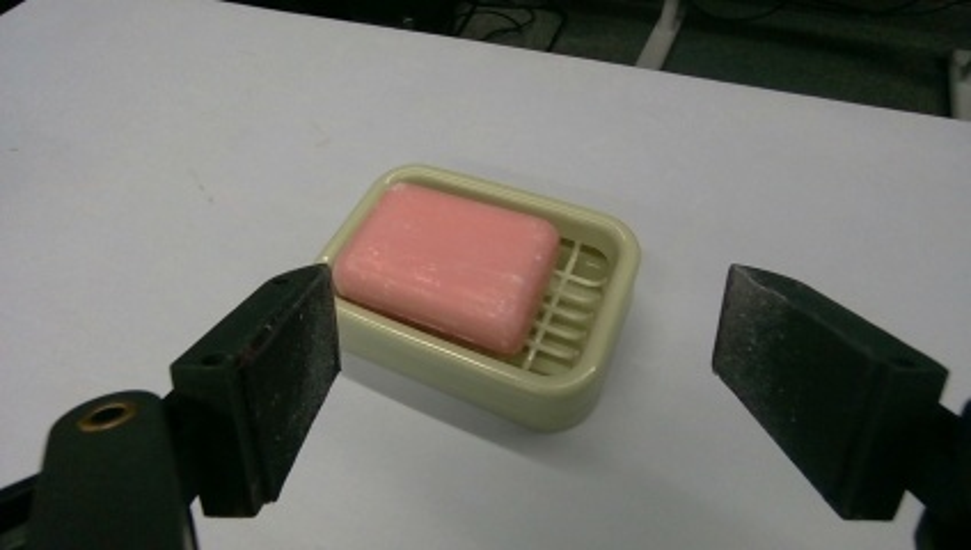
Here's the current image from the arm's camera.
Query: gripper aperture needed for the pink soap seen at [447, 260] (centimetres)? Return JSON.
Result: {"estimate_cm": 5.2}
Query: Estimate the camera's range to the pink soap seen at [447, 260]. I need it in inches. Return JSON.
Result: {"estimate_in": 7.2}
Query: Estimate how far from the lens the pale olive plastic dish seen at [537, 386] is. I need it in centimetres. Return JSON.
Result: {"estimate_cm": 16.7}
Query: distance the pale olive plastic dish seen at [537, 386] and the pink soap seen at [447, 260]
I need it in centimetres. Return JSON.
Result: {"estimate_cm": 5.5}
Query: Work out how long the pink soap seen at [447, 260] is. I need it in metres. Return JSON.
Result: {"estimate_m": 0.074}
